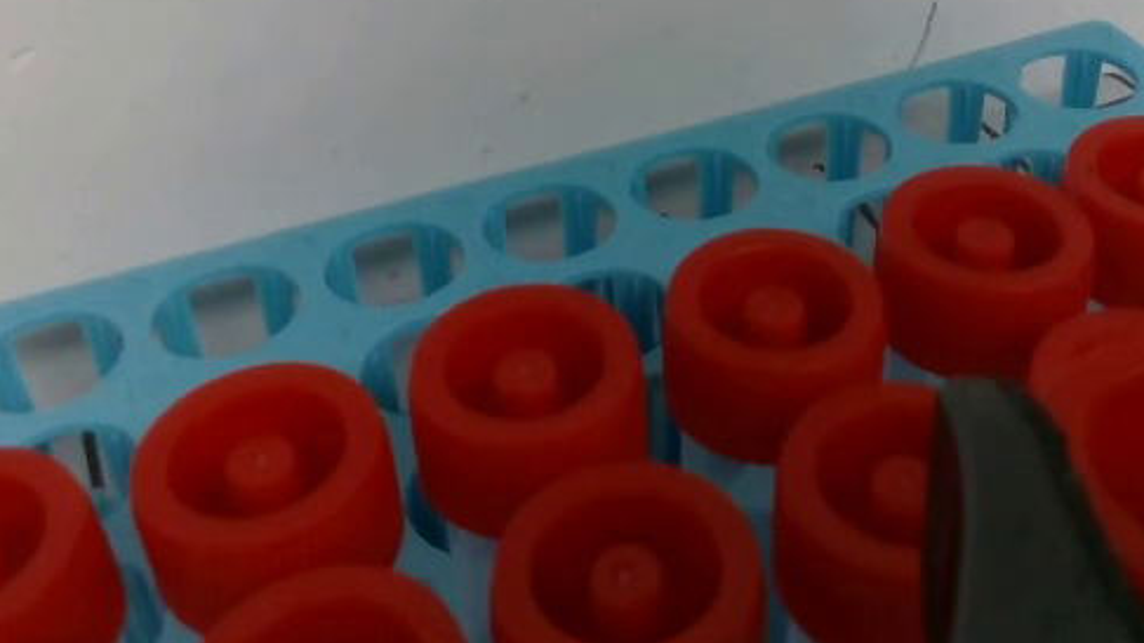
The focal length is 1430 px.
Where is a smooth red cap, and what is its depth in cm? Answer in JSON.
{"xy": [262, 481], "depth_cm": 15.9}
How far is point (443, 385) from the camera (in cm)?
16.7
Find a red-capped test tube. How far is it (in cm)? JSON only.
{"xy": [528, 385], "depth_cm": 16.9}
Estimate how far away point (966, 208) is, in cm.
20.1
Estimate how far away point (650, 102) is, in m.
0.36
